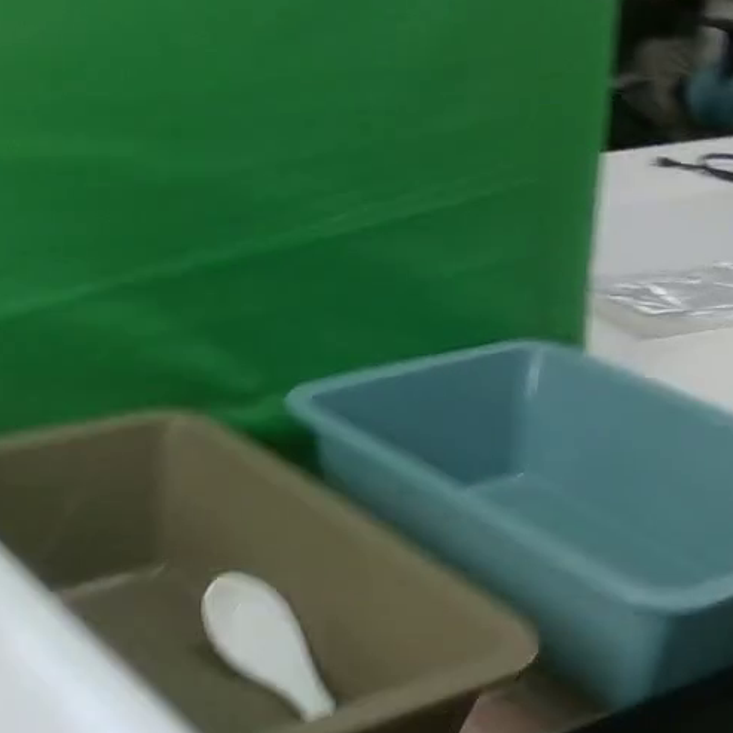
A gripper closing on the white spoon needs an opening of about 4.0 centimeters.
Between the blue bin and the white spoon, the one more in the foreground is the white spoon.
